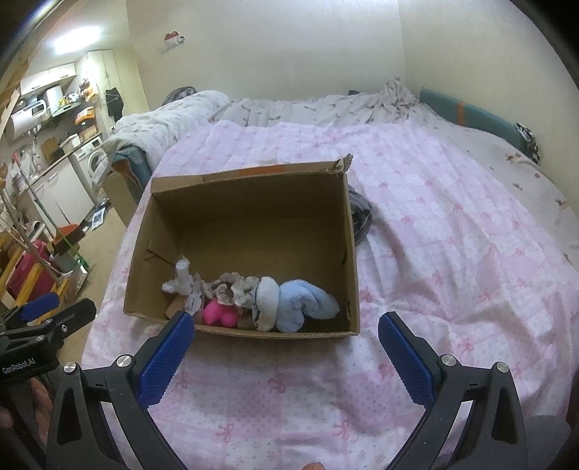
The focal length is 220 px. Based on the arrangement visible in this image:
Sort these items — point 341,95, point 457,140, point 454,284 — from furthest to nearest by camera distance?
point 341,95 > point 457,140 > point 454,284

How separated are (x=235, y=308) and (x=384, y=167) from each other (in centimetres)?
50.6

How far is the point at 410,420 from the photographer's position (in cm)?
16.2

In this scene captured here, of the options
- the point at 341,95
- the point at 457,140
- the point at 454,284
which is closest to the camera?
the point at 454,284

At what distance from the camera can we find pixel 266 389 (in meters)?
0.220

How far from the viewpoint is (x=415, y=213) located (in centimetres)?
37.6

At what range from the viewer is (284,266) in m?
0.318

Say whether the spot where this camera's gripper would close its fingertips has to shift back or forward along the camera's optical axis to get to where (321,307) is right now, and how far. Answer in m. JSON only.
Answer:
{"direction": "forward", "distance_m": 0.109}

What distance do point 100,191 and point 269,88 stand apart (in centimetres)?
234.4

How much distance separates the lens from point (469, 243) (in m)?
0.287

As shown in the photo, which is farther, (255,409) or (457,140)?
(457,140)

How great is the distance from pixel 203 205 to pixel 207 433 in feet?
1.020

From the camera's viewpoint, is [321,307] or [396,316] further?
[321,307]

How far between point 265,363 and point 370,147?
68.3 cm

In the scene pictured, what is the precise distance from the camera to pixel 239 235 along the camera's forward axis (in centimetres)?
34.9

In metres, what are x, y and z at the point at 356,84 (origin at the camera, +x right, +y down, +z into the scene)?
(0.511, -1.245, 1.269)

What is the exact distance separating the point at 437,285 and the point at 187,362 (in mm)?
367

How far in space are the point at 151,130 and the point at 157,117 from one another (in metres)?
0.186

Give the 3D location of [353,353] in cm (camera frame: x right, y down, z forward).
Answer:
(7.5, 11.8, 22.9)

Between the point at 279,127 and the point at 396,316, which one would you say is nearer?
the point at 396,316

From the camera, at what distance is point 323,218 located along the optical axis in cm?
33.5

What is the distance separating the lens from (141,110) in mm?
2386

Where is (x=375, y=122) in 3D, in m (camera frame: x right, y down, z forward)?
(0.440, -0.641, 0.921)

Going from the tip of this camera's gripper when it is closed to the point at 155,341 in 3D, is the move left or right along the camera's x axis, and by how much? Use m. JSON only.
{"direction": "left", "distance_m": 0.056}

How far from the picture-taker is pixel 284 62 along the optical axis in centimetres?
118.1

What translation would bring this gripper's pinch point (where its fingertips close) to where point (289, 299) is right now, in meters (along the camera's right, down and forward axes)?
(0.001, 0.013, 0.093)

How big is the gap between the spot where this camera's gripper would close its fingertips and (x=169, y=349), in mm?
72
